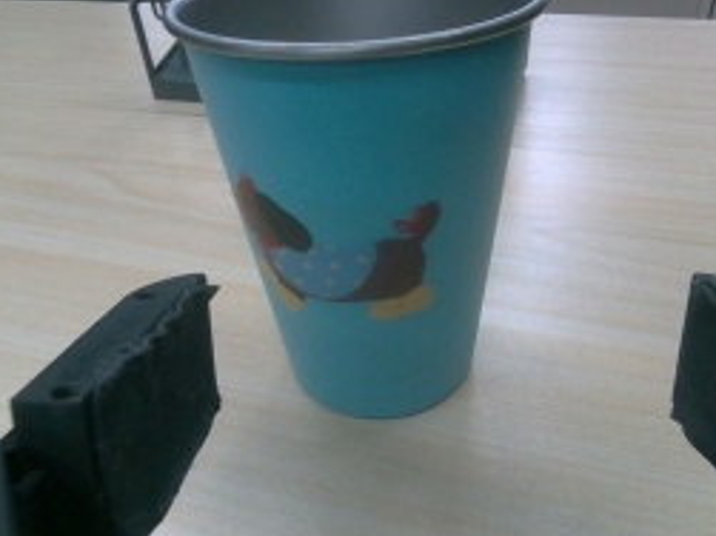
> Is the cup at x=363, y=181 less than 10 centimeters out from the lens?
no
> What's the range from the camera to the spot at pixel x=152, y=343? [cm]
7.9 centimeters
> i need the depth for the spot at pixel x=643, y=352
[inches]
7.9 inches
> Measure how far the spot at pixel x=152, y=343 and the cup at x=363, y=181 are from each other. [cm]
6.3 centimeters
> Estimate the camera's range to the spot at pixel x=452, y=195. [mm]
138 millimeters
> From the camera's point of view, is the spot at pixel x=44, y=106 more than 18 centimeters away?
yes
